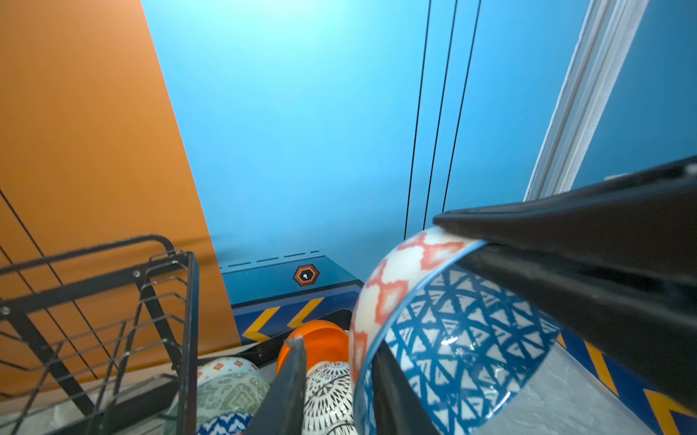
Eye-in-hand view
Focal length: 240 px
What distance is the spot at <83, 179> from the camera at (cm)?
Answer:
About 29.6 cm.
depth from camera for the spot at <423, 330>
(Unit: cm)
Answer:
About 15.2 cm.
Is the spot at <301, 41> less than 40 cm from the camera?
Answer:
Yes.
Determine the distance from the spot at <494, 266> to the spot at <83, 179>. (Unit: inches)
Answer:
About 16.7 in.
